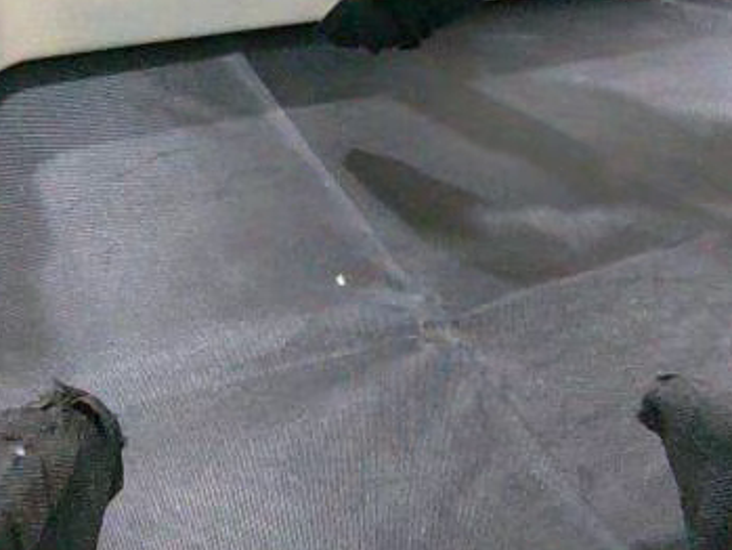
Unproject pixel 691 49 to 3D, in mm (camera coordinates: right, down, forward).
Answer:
(129, -89, 350)

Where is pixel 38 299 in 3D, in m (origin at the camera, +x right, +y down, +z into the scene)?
(-0.074, 0.006, 0.189)

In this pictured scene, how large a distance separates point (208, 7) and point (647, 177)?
0.148 m

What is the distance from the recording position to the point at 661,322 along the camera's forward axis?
0.757 feet

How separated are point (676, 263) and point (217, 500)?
15.4cm

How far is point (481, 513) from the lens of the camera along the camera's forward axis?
6.93 inches

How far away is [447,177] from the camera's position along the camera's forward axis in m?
0.255

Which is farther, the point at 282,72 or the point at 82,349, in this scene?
the point at 282,72

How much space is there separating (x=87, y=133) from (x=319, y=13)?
0.098 m

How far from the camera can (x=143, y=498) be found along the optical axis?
160 millimetres

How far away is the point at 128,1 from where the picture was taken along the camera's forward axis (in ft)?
0.822

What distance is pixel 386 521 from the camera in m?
0.169

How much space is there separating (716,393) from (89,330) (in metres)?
0.135

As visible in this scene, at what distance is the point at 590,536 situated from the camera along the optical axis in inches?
6.99

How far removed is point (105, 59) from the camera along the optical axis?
25.9 centimetres

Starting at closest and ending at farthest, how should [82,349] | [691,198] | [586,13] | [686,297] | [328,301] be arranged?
[82,349] → [328,301] → [686,297] → [691,198] → [586,13]

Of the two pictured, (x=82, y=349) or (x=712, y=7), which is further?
(x=712, y=7)

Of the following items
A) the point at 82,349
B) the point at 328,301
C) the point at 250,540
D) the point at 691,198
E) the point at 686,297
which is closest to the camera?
the point at 250,540

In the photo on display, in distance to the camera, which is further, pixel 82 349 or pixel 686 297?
pixel 686 297

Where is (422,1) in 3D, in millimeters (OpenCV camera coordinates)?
(15, -72, 232)

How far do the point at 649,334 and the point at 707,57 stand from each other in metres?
0.170

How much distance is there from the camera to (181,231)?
0.215 metres

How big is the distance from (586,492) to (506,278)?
0.067 meters
